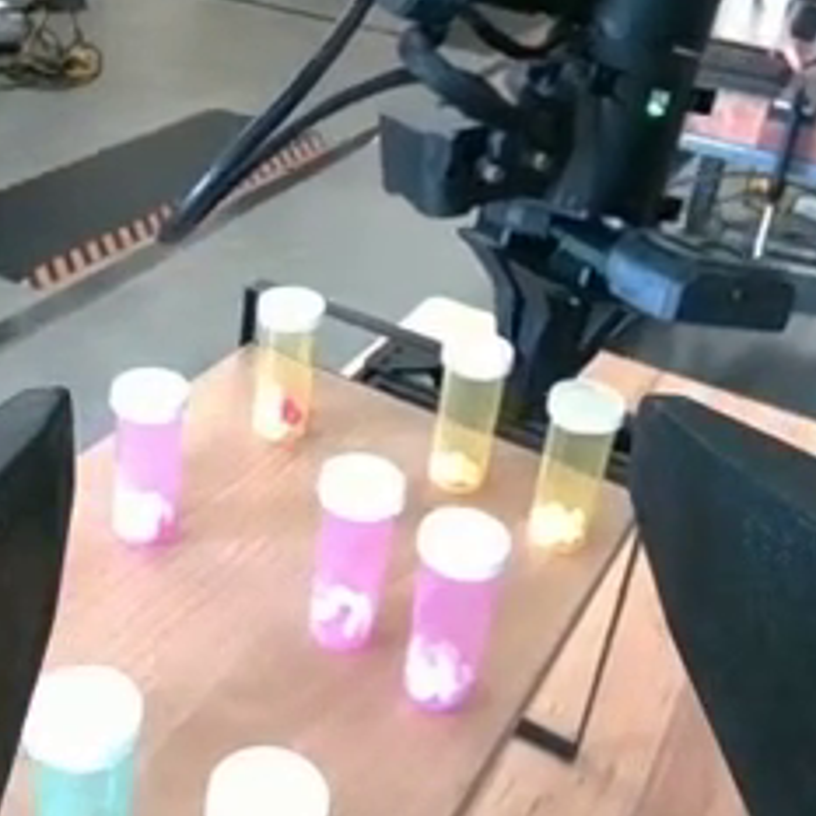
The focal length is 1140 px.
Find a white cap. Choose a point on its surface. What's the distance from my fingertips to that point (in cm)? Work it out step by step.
Where the fingertips would meet: at (378, 449), depth ≈ 11.0 cm
White cap: at (271, 786), depth ≈ 25.2 cm
Ahead = object depth − fingertip depth = 25.2 − 11.0 = 14.2 cm
Right of the fingertips ≈ -1.1 cm
Down from the fingertips ≈ 10.0 cm
Distance = √(ahead² + right² + down²) = √(14.2² + (-1.1)² + 10.0²) = 17.4 cm
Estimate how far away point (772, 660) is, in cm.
8.3
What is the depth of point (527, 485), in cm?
46.1
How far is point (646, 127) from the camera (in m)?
0.410
